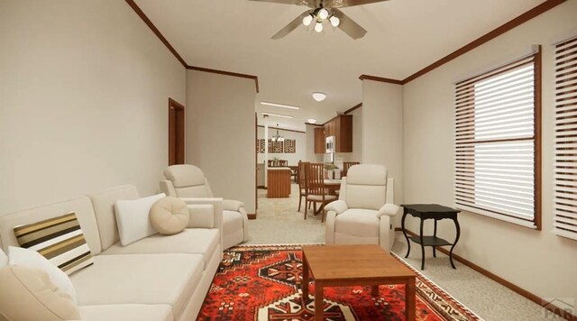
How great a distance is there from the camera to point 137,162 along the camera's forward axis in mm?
3023

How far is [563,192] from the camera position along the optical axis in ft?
6.95

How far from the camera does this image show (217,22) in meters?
3.07

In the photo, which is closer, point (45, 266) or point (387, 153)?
point (45, 266)

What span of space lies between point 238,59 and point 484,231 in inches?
151

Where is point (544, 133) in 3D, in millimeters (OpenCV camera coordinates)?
(2096, -218, 2275)

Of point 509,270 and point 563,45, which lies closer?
point 563,45

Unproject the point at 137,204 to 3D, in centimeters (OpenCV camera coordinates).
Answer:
(-129, 37, 236)

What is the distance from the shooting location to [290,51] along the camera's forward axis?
3.73 meters

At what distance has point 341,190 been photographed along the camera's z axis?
3930 mm

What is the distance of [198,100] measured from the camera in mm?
4867

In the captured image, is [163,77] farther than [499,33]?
Yes

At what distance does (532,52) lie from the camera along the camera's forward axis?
231 cm

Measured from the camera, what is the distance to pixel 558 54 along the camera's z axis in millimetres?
2137

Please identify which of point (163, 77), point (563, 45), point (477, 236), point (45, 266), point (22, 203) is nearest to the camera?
point (45, 266)

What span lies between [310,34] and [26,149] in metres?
2.75

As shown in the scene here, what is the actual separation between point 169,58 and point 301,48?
1875 mm

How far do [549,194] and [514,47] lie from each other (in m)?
1.34

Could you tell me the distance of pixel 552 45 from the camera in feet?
7.18

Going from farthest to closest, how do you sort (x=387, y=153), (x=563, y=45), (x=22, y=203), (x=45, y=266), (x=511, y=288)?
(x=387, y=153)
(x=511, y=288)
(x=563, y=45)
(x=22, y=203)
(x=45, y=266)

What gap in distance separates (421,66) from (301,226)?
10.1ft

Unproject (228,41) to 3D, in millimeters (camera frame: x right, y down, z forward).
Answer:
(-771, -1537, 3570)

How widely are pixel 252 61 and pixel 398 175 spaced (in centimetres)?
298
